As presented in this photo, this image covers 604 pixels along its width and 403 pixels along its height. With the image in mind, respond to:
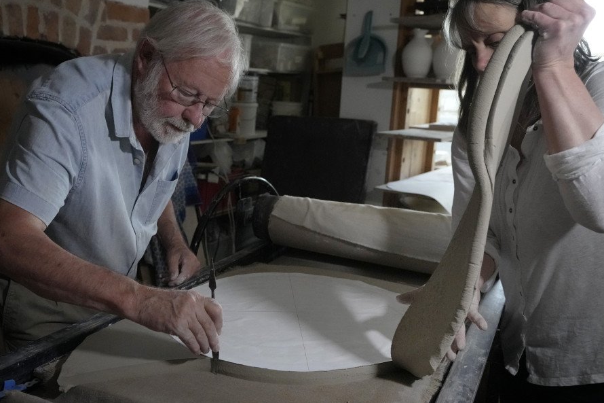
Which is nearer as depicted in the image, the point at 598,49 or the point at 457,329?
the point at 457,329

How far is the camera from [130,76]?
1203mm

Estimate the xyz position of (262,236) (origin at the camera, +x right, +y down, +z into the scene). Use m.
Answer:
(-0.12, 0.10, 1.60)

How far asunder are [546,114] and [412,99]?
9.25 feet

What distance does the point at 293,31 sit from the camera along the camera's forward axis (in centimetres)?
419

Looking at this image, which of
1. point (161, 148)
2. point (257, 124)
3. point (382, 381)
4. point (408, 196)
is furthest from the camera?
point (257, 124)

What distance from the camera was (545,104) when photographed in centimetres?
77

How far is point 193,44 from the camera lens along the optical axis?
1.11 m

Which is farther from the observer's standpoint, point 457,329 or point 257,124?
point 257,124

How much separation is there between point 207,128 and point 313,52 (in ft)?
4.73

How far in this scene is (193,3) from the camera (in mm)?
1167

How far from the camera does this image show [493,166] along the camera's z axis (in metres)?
0.75

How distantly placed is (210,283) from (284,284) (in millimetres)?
201

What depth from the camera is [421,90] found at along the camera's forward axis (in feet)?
11.9

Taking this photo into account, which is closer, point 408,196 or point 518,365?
point 518,365

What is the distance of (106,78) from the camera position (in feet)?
3.81

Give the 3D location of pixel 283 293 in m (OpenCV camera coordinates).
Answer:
(-0.04, 0.21, 1.23)

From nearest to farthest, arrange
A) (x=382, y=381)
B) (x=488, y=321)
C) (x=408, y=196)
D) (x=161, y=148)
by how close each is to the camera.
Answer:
(x=382, y=381)
(x=488, y=321)
(x=161, y=148)
(x=408, y=196)

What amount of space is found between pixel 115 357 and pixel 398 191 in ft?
6.91

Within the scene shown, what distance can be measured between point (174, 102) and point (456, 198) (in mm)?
677

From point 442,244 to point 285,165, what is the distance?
190cm

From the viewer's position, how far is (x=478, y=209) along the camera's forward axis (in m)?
0.76

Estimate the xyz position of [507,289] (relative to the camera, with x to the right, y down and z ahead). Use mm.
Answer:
(433, 185, 1139)
